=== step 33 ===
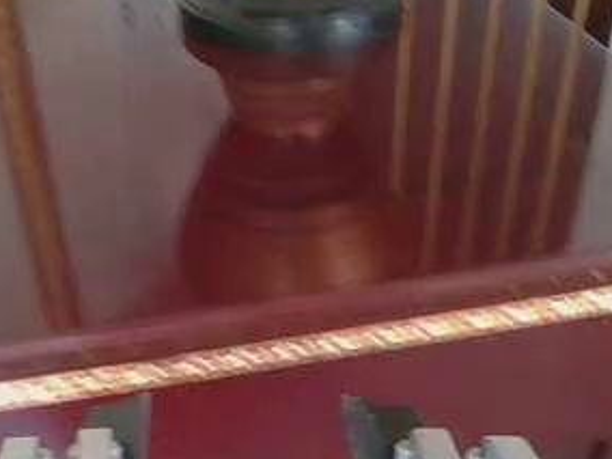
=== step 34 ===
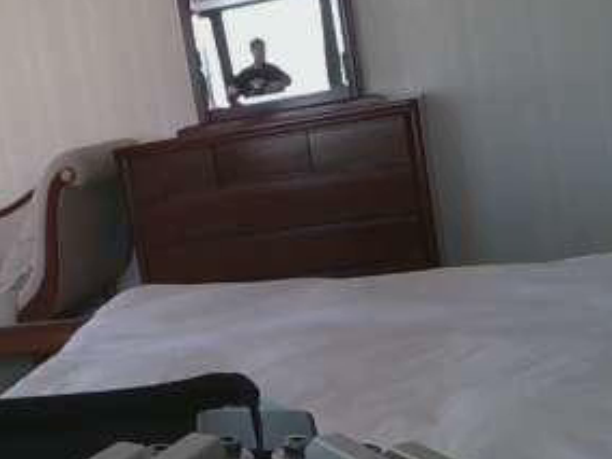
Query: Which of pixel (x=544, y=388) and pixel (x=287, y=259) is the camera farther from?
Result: Of pixel (x=544, y=388) and pixel (x=287, y=259), the more distant from the viewpoint is pixel (x=287, y=259).
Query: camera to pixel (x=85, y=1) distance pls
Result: Pixel (x=85, y=1) is at a depth of 363.8cm.
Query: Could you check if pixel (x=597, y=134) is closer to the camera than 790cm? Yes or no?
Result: Yes.
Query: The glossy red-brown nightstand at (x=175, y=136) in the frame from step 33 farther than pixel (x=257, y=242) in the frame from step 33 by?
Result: Subtracting the depth of pixel (x=257, y=242) in the frame from step 33 from that of the glossy red-brown nightstand at (x=175, y=136) in the frame from step 33 gives 8.4cm.
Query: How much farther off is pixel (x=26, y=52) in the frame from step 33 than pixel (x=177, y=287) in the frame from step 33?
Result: Behind pixel (x=177, y=287) in the frame from step 33, at a greater camera distance, sits pixel (x=26, y=52) in the frame from step 33, by 22.1cm.
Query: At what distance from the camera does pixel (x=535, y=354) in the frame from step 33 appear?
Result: Pixel (x=535, y=354) in the frame from step 33 lies at roughly 46.7cm from the camera.
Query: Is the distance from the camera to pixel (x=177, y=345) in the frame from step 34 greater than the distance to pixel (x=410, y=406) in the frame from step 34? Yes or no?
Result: Yes.
